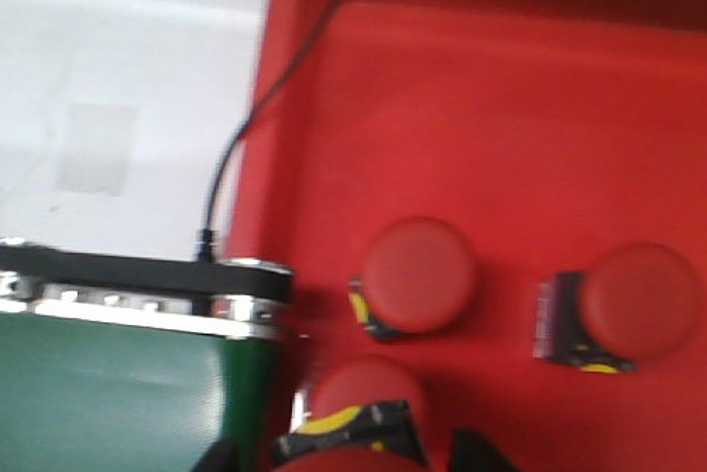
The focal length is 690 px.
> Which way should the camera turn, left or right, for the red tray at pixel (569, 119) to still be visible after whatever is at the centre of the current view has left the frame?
right
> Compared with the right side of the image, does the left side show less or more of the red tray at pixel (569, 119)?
less
